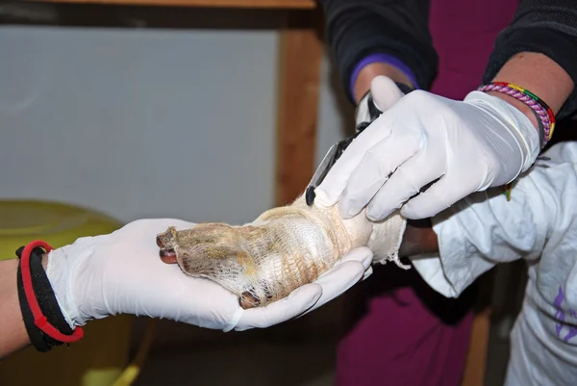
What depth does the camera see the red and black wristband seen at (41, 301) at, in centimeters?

55.9 centimeters

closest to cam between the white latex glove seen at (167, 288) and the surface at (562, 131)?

The white latex glove seen at (167, 288)

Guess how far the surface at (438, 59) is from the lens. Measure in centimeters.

77.6 centimeters

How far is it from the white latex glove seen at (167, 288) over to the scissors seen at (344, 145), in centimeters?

16.3 centimeters

